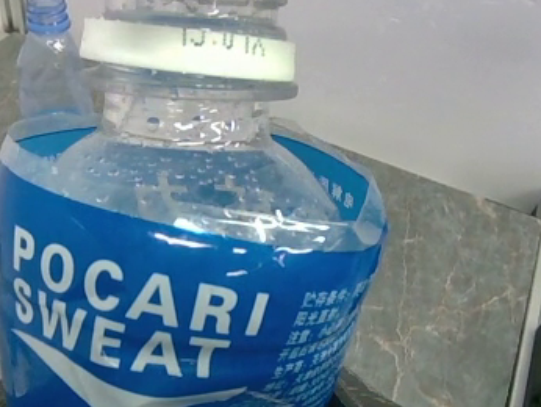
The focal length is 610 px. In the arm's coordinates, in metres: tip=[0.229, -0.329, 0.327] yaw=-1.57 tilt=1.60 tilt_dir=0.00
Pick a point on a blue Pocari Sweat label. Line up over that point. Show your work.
Blue Pocari Sweat label: at (172, 356)
Going straight down, the gripper lands at: (183, 363)
Offset right in the image ≈ -0.003 m
Offset up in the image ≈ -0.040 m
Image right, in the arm's axes = (cos(yaw), sin(yaw)) = (cos(-1.57), sin(-1.57)) = (0.001, -1.000)
Image up, in the arm's axes = (-sin(yaw), cos(yaw)) = (1.000, 0.001)
Move = offset right * image right + offset up * image up = -0.003 * (0.001, -1.000) + (-0.040) * (1.000, 0.001) = (-0.040, 0.003) m
Goal = tip + move = (0.229, -0.329) + (-0.040, 0.003) = (0.189, -0.326) m
Length of the move = sqrt((-0.040)^2 + 0.003^2) = 0.040 m
Lined up already (within 0.02 m)? 0.040 >= 0.02, so no
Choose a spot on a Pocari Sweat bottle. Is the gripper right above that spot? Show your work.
Pocari Sweat bottle: at (186, 254)
Going straight down, the gripper lands at: (183, 363)
Offset right in the image ≈ -0.002 m
Offset up in the image ≈ -0.034 m (as if seen from straight overhead; perspective puts the point's pixel above the landing spot)
Image right, in the arm's axes = (cos(yaw), sin(yaw)) = (cos(-1.57), sin(-1.57)) = (0.001, -1.000)
Image up, in the arm's axes = (-sin(yaw), cos(yaw)) = (1.000, 0.001)
Move = offset right * image right + offset up * image up = -0.002 * (0.001, -1.000) + (-0.034) * (1.000, 0.001) = (-0.034, 0.002) m
Goal = tip + move = (0.229, -0.329) + (-0.034, 0.002) = (0.195, -0.327) m
Length of the move = sqrt((-0.034)^2 + 0.002^2) = 0.034 m
Lined up (within 0.02 m)? 0.034 >= 0.02, so no
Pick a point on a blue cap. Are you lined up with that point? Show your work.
Blue cap: at (47, 18)
Going straight down, the gripper lands at: (183, 363)
Offset right in the image ≈ -0.098 m
Offset up in the image ≈ 0.357 m
Image right, in the arm's axes = (cos(yaw), sin(yaw)) = (cos(-1.57), sin(-1.57)) = (0.001, -1.000)
Image up, in the arm's axes = (-sin(yaw), cos(yaw)) = (1.000, 0.001)
Move = offset right * image right + offset up * image up = -0.098 * (0.001, -1.000) + 0.357 * (1.000, 0.001) = (0.357, 0.098) m
Goal = tip + move = (0.229, -0.329) + (0.357, 0.098) = (0.586, -0.231) m
Length of the move = sqrt(0.357^2 + 0.098^2) = 0.370 m
Lined up (within 0.02 m)? 0.370 >= 0.02, so no
